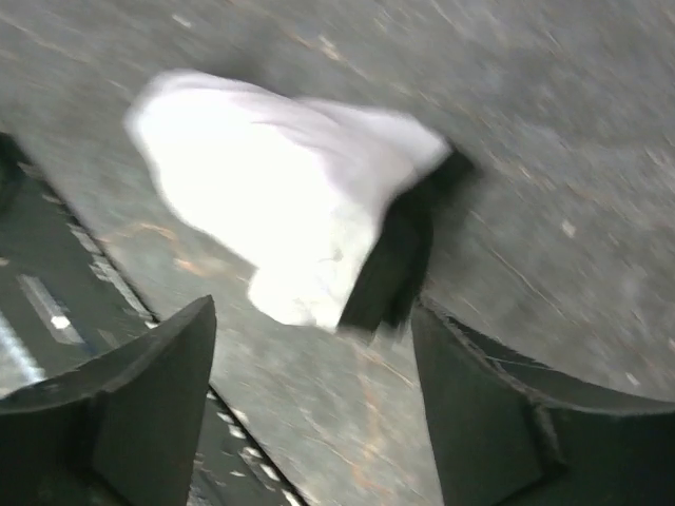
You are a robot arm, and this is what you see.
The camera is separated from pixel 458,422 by 0.10 meters.
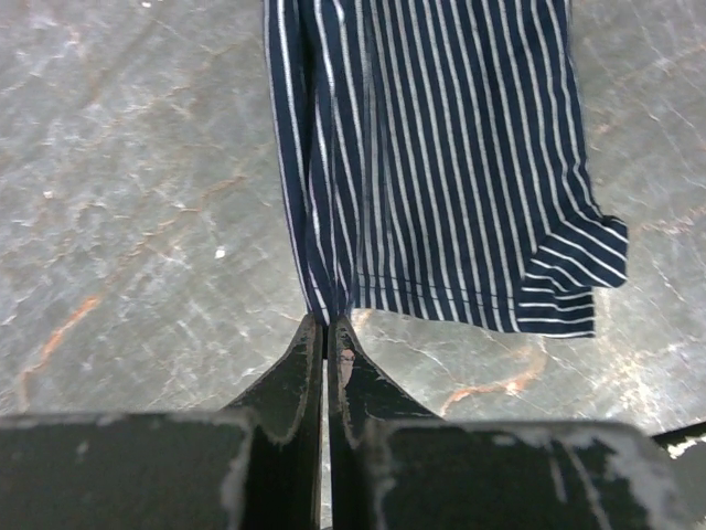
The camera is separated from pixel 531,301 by 0.22 meters.
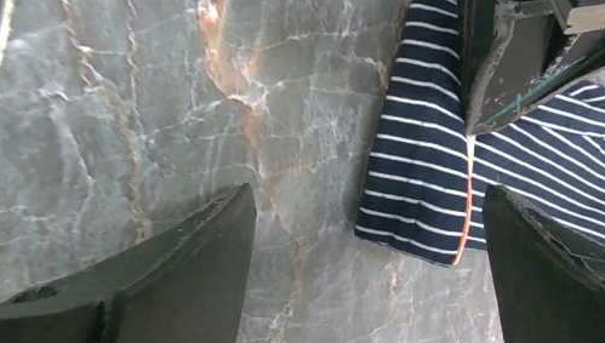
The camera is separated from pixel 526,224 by 0.11 meters.
